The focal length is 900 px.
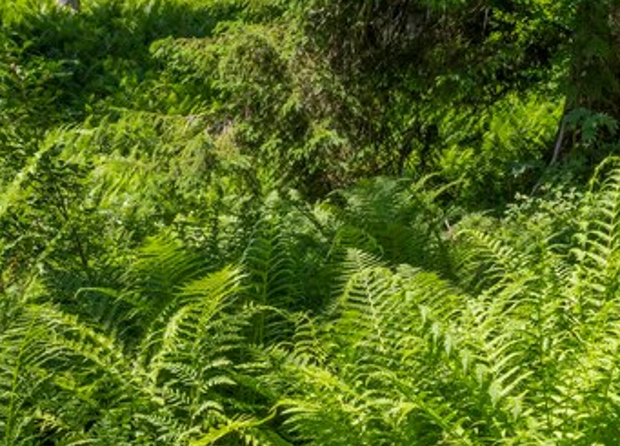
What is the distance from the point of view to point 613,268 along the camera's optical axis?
3.23m

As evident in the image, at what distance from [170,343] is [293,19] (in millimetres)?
3784

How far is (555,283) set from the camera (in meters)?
3.17

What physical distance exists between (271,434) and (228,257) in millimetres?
1183

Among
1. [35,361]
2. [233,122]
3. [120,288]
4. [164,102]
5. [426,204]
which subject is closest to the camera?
[35,361]

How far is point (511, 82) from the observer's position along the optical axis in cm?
602

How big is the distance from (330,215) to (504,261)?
1497 millimetres

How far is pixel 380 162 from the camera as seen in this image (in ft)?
20.6

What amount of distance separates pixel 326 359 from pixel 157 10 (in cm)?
1236

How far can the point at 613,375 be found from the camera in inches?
102

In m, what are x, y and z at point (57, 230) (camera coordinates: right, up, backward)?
(-1.04, -0.03, -3.63)

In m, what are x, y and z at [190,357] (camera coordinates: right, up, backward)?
(-0.38, -0.43, -2.88)

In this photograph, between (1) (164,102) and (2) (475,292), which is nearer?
(2) (475,292)

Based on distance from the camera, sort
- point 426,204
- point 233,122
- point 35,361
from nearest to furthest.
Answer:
point 35,361 < point 426,204 < point 233,122

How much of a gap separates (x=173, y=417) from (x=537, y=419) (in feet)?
3.35

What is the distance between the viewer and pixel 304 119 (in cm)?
596

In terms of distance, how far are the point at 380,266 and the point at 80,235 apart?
1.33 m

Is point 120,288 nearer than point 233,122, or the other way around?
point 120,288

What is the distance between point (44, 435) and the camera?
2786 millimetres

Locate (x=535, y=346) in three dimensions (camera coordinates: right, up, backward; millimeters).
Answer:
(663, -364, -2790)

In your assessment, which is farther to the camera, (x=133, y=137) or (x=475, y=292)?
(x=133, y=137)

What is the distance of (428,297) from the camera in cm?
312

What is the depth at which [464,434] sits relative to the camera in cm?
239
